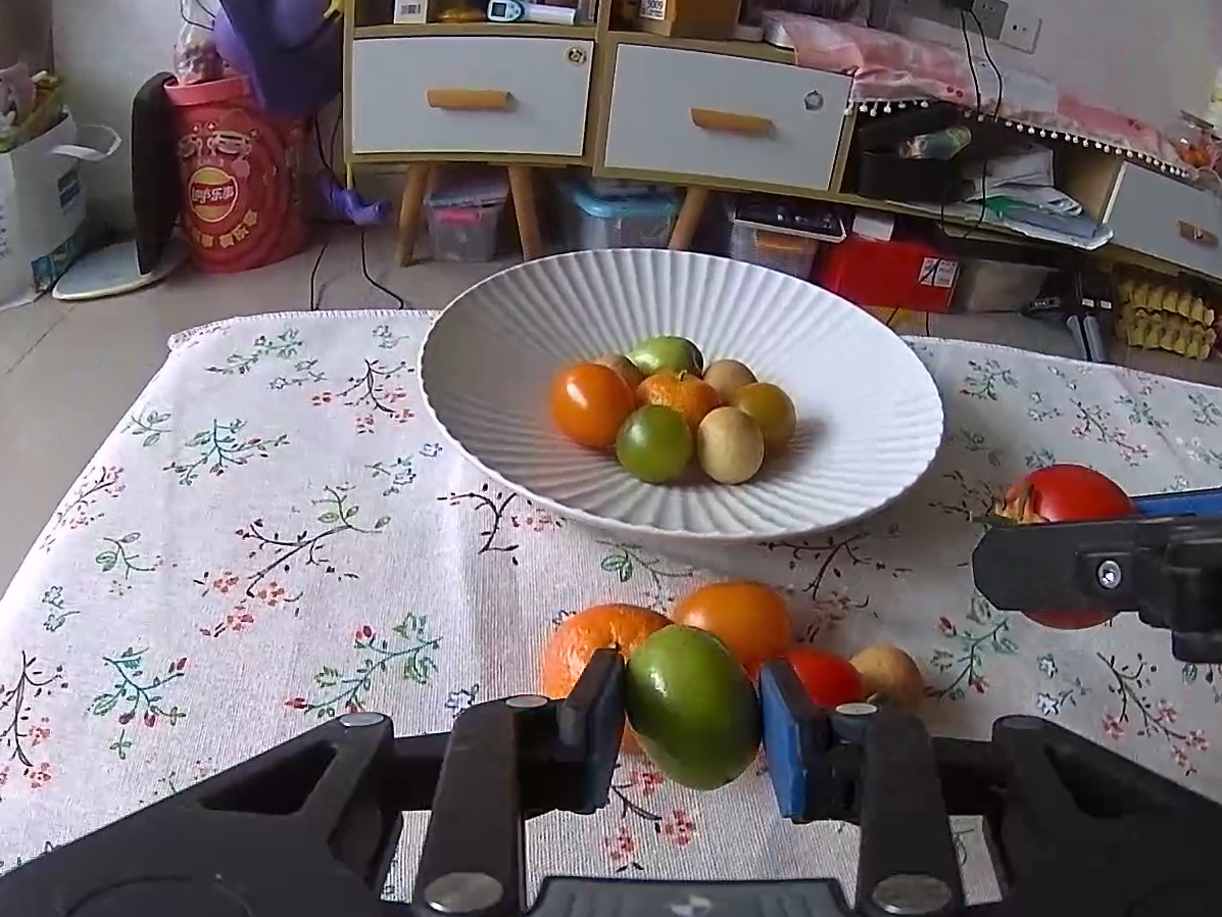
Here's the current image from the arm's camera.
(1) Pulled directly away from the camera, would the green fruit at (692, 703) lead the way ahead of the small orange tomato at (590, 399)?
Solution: no
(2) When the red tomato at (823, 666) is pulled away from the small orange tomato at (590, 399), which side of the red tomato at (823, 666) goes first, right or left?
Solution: right
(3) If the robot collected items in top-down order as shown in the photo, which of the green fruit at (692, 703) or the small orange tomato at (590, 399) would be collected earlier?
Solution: the small orange tomato
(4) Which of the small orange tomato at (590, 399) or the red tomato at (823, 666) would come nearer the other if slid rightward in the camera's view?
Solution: the small orange tomato
